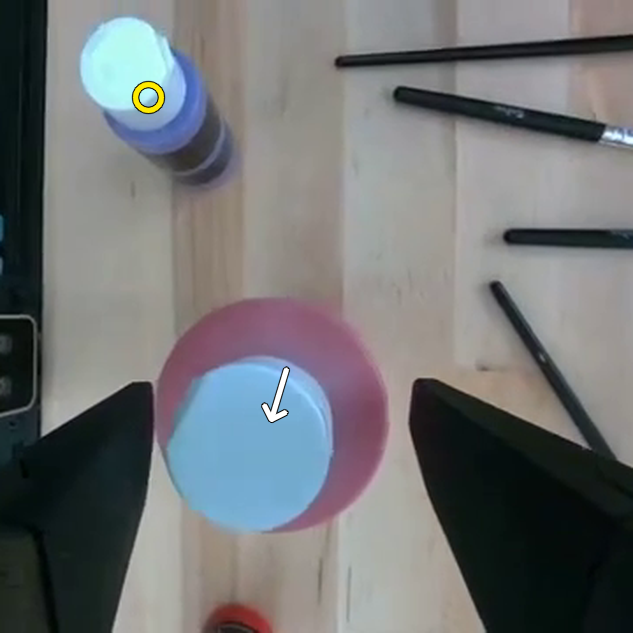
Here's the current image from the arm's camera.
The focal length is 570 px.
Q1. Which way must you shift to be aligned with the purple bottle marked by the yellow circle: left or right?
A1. left

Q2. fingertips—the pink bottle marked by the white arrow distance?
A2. approximately 0.02 meters

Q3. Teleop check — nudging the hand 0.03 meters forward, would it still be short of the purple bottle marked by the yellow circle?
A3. yes

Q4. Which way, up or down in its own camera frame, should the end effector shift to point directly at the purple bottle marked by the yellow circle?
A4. up

